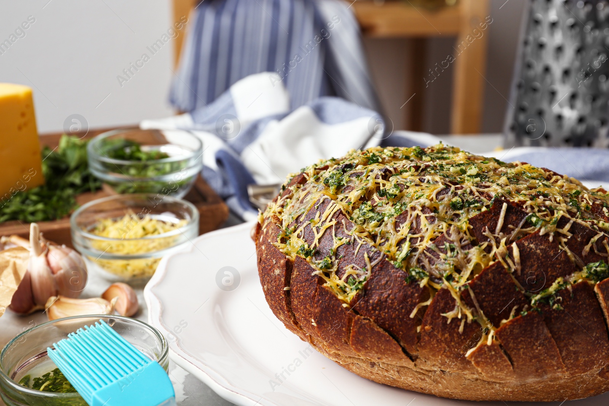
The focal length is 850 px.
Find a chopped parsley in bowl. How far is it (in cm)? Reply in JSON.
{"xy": [147, 161], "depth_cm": 69.5}
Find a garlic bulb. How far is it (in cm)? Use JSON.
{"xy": [47, 273], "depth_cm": 54.0}
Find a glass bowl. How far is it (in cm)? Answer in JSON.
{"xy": [126, 236], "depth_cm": 60.5}
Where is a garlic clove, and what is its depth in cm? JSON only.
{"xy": [77, 307], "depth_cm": 53.5}
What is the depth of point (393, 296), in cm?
43.9
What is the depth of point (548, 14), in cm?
70.9
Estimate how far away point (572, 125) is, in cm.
72.7
